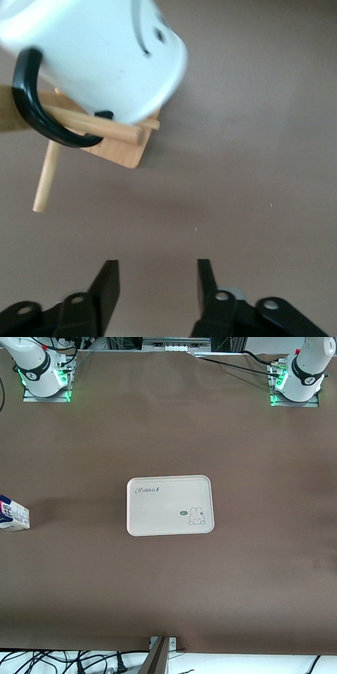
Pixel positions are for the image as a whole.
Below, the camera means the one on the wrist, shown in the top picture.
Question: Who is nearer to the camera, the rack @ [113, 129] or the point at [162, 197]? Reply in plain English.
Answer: Of the point at [162, 197] and the rack @ [113, 129], the one nearer the lens is the rack @ [113, 129].

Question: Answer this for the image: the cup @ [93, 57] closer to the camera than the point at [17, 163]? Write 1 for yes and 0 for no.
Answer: 1

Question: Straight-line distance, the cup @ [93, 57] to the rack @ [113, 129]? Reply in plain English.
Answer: A string stretched from the cup @ [93, 57] to the rack @ [113, 129] would measure 0.039 m.

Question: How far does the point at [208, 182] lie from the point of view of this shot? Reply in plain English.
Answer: From the lens, the point at [208, 182] is about 0.489 m away.

